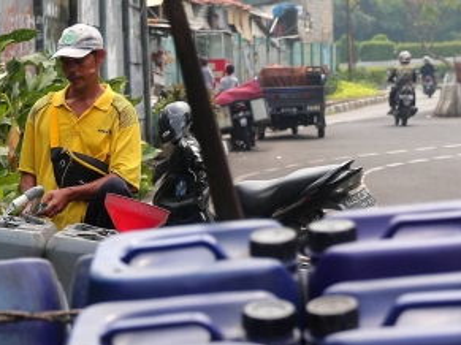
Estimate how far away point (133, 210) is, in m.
5.457
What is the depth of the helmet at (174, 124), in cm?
723.8
